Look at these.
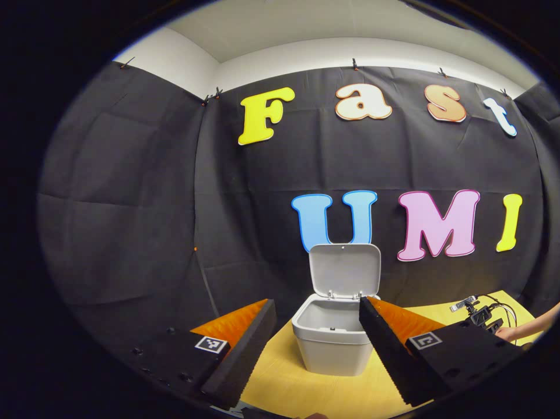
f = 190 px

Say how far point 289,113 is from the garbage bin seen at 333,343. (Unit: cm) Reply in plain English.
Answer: Looks like 99.7 cm.
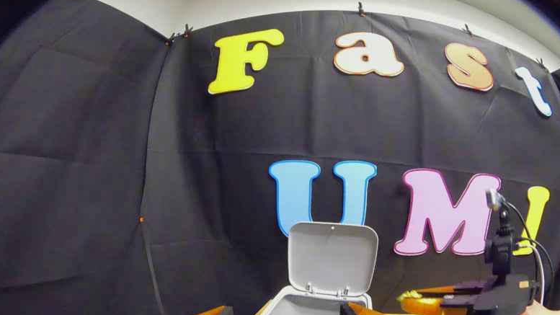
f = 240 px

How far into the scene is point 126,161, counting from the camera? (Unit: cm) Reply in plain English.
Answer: Looks like 71.1 cm.
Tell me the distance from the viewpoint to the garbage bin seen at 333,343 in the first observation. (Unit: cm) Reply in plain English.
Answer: 31.9 cm from the camera.
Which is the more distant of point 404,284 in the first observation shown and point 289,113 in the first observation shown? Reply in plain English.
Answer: That's point 289,113 in the first observation shown.
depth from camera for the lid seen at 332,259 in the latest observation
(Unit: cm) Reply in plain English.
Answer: It's 47.1 cm away.
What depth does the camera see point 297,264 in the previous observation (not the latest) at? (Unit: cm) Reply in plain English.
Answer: Estimated at 81.5 cm.
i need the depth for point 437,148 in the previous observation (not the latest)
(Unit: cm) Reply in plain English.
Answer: I'd say 49.8 cm.
